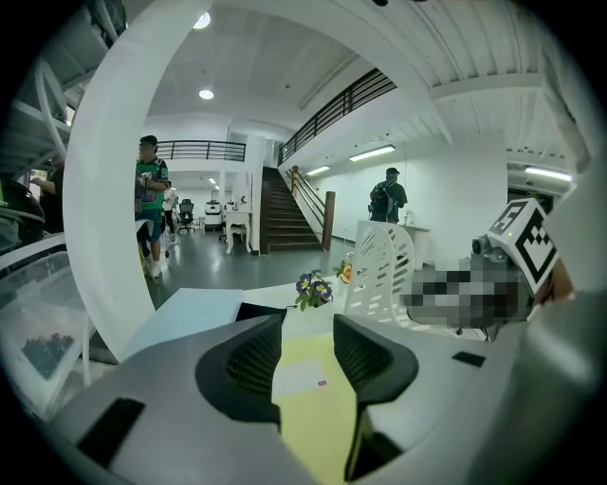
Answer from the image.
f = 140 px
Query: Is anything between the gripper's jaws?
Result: A flat yellow surface with a pale rectangular patch is visible between the open jaws, but they don't appear to be gripping anything.
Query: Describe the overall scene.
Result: A wide-angle view shows a bright, white-walled indoor space with a staircase and an upper level with dark railings. A few people are standing in the room, and a table with flowers and a white perforated chair are near the gripper. Part of the right side of the picture is pixelated.
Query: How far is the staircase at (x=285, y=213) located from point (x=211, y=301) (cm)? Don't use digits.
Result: three hundred thirty-eight centimetres
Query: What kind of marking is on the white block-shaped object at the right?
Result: Black-and-white square marker patterns
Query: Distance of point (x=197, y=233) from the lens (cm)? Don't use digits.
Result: three hundred ninety-four centimetres
